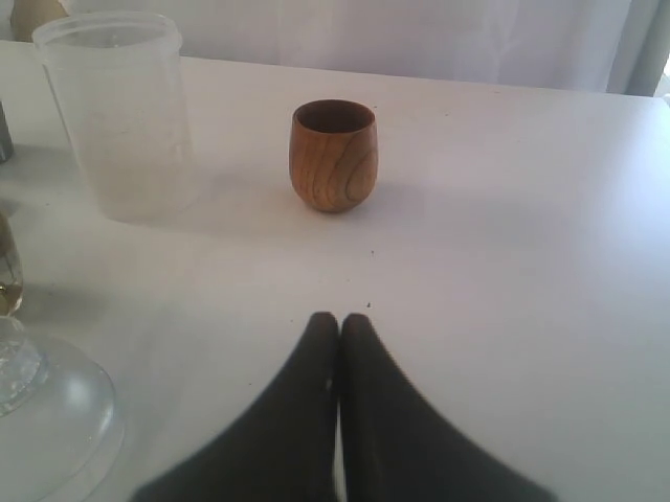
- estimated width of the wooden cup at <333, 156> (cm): 7.3
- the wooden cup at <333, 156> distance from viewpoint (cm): 39.5
